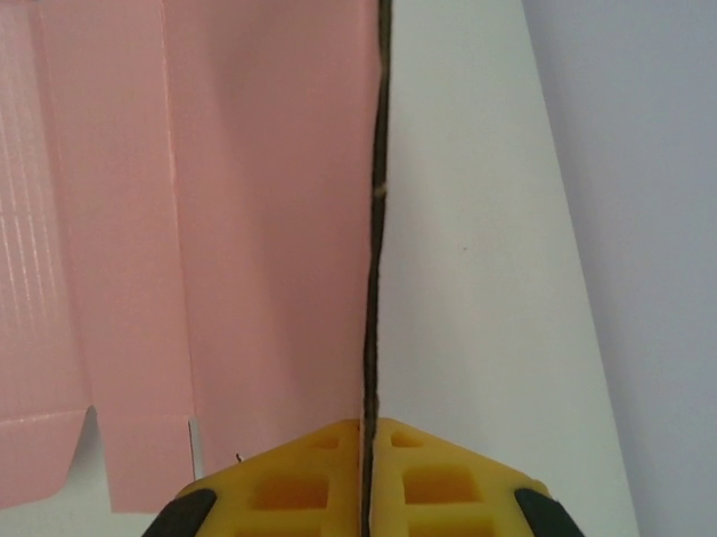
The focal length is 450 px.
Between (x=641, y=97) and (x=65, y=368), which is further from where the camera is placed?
(x=641, y=97)

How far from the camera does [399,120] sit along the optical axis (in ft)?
1.058

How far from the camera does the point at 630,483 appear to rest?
1.487ft

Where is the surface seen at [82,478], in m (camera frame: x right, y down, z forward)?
(-0.117, 0.089, 0.188)

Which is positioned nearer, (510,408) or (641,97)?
(510,408)

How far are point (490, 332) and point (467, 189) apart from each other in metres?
0.115

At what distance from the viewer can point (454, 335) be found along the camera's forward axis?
0.328 metres

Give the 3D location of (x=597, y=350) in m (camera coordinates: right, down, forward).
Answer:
(0.240, 0.082, 0.441)

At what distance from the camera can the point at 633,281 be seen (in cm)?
45.3

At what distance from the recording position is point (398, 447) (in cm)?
7.8

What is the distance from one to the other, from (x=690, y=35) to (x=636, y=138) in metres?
0.089

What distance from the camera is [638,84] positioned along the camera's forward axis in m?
0.412

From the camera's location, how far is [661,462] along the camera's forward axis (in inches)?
18.28

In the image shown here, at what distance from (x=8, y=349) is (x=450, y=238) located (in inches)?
10.64

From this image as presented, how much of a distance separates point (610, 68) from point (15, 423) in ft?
1.716

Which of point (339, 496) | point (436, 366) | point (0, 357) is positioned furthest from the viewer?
point (436, 366)

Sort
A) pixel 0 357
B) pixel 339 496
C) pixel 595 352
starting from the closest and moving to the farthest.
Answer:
pixel 339 496, pixel 0 357, pixel 595 352

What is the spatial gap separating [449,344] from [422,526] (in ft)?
0.898

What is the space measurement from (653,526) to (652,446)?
8.2cm

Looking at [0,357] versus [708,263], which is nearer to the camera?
[0,357]

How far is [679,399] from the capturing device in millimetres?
444

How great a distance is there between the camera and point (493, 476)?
0.222ft

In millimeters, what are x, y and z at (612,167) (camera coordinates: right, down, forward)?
(258, -103, 445)
